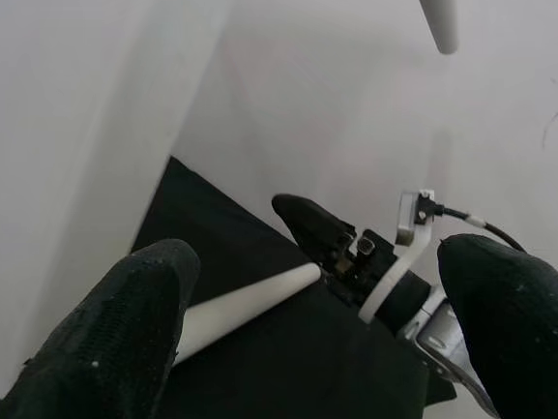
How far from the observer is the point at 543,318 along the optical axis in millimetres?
65

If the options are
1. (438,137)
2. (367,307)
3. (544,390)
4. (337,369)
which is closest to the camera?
(544,390)

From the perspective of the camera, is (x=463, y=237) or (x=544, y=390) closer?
(x=544, y=390)

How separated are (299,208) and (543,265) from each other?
0.864 feet

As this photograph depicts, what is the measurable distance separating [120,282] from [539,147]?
63.8 cm

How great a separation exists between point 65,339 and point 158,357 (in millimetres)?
19

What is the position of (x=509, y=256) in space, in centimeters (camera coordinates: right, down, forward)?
(4.6, 0.9, 7.7)

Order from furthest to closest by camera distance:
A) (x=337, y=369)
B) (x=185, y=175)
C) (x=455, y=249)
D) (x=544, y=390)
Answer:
(x=185, y=175)
(x=337, y=369)
(x=455, y=249)
(x=544, y=390)

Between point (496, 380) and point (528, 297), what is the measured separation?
0.060 ft

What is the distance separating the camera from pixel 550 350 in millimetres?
63

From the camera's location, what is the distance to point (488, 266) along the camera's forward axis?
0.08 metres

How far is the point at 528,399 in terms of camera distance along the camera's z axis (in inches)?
2.60

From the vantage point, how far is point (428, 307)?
0.28 metres

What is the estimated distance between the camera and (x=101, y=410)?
6.1 cm

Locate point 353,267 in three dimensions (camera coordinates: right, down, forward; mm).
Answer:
(60, 48, 319)

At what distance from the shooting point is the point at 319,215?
32.8 centimetres

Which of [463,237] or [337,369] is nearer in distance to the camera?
[463,237]

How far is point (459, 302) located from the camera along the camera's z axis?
9.0 centimetres

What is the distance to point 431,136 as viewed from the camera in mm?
607

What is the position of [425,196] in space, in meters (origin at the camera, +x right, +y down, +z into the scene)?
(0.120, -0.010, 0.321)

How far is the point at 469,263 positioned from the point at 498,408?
0.03 m

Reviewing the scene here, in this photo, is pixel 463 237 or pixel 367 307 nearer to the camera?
pixel 463 237

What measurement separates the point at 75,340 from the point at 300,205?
27.9 centimetres
